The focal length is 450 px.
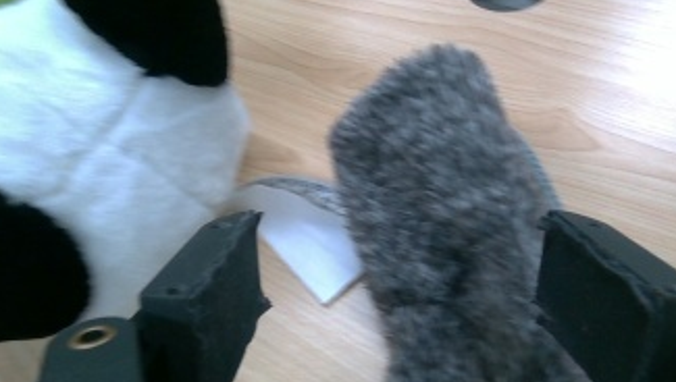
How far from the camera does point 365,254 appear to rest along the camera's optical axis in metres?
0.169

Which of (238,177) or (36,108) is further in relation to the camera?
(238,177)

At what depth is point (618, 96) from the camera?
0.212m

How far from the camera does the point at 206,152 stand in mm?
181

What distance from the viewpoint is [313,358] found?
17.2cm

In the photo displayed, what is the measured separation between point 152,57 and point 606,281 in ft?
0.491

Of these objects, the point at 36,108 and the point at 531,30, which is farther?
the point at 531,30

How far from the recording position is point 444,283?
15.3cm

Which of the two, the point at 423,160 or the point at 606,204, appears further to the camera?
the point at 606,204

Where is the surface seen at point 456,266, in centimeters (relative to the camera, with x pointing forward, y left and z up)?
(14.9, -4.0, -2.6)

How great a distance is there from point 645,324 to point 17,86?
0.170 meters

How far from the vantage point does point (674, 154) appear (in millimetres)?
189

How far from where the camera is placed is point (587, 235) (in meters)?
0.082

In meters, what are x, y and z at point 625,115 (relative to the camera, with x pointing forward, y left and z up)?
(0.206, -0.135, 0.036)

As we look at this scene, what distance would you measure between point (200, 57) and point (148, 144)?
0.037m

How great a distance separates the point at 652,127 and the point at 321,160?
0.506ft

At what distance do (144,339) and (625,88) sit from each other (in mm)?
235

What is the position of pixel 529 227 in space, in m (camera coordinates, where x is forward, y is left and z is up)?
(0.141, -0.061, -0.012)

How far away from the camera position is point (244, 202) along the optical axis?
0.221 metres

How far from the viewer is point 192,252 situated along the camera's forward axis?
83mm

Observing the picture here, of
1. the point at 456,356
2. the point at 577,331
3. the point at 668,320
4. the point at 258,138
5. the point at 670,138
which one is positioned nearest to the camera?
the point at 668,320

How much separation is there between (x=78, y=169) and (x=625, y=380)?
15.3 centimetres

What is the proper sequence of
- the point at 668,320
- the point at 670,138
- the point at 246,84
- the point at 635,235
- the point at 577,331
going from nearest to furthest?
1. the point at 668,320
2. the point at 577,331
3. the point at 635,235
4. the point at 670,138
5. the point at 246,84
